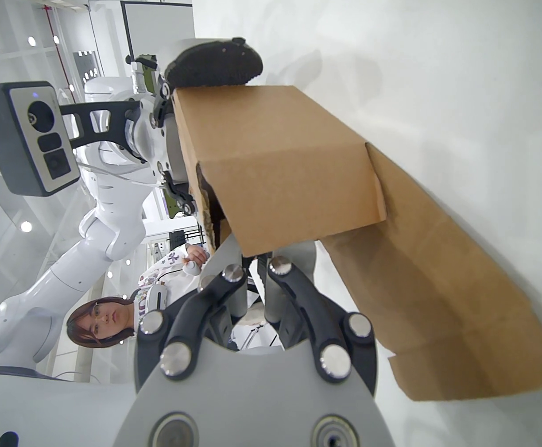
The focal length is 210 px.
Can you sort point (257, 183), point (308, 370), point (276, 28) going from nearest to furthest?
point (308, 370) < point (257, 183) < point (276, 28)

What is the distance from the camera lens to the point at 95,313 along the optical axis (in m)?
0.79

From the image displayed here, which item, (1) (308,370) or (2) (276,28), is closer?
(1) (308,370)

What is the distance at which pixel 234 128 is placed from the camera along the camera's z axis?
9.3 centimetres

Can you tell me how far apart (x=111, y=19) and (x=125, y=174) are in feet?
20.95

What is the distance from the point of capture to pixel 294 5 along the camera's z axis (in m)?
0.12

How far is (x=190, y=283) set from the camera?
0.88 m

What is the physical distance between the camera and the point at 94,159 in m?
0.26

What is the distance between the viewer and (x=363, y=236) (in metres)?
0.11

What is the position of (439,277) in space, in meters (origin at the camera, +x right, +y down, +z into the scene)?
(0.066, 0.021, 0.081)

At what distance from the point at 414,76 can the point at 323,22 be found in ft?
0.22

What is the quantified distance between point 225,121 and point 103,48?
675.8 cm

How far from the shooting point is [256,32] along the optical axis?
170 millimetres

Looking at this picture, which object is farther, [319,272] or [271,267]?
[319,272]

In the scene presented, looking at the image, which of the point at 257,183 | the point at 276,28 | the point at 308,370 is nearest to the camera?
the point at 308,370

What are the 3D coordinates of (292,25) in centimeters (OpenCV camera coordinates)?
(1.4, -13.0, 12.5)

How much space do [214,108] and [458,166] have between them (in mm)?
106

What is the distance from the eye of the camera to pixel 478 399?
75 millimetres

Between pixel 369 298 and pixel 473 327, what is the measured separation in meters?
0.05

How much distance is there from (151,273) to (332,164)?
1055mm

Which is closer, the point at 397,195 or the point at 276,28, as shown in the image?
the point at 397,195

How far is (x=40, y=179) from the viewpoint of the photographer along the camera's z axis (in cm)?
11.7

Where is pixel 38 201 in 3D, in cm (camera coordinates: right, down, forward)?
(-482.4, -44.5, 393.9)
